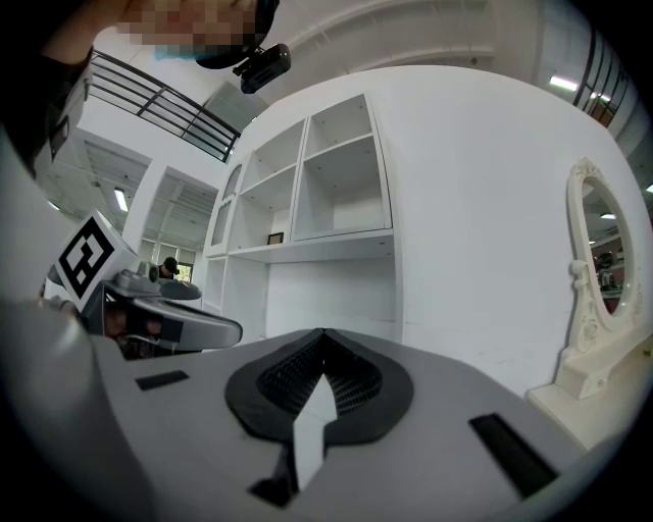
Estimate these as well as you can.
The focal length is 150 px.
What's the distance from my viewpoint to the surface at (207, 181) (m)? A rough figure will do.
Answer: Somewhere near 1.63 metres.
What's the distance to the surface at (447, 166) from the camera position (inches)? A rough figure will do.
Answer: It's roughly 19 inches from the lens.
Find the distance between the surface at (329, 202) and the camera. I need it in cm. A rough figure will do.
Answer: Roughly 64 centimetres.
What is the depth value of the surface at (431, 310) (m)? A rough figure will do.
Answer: It's about 0.43 metres away.
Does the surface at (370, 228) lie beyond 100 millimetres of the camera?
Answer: yes
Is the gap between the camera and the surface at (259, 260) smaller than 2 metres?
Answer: yes
